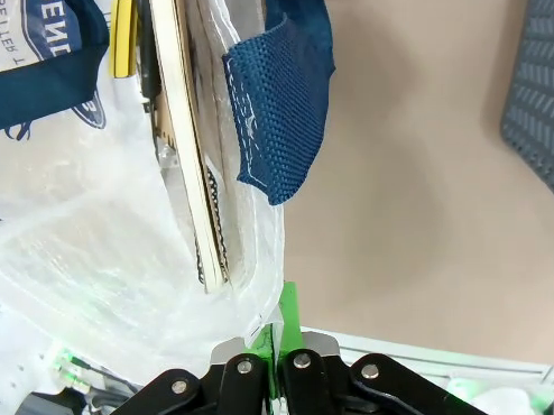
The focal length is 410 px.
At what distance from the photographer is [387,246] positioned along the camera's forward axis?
0.351 metres

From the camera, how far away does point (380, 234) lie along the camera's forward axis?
13.67 inches

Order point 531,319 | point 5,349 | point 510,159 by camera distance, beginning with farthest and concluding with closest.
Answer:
point 5,349, point 531,319, point 510,159

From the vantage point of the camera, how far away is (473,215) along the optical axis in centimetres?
32.6

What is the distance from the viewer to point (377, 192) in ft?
1.092

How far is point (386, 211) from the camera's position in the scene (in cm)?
33.9

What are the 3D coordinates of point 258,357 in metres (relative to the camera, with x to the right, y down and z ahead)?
(-0.006, 0.042, 0.110)

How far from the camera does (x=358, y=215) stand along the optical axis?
0.344 m

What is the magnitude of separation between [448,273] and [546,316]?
13.8 cm

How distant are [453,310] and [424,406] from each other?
31.9cm

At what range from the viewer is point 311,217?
351 mm

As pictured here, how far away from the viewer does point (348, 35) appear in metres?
0.289

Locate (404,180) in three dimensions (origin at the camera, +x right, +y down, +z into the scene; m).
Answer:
(0.105, -0.023, 0.325)

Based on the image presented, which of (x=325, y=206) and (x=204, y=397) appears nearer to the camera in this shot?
(x=204, y=397)

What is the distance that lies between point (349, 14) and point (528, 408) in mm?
685

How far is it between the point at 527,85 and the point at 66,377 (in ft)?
2.610

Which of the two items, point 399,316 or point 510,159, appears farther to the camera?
point 399,316

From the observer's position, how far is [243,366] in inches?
4.20

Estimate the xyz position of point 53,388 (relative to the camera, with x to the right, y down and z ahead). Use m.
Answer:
(-0.411, 0.319, 0.604)

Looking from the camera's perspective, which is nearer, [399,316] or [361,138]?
[361,138]

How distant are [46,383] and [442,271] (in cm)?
65.1

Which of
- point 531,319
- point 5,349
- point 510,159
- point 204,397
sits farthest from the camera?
point 5,349
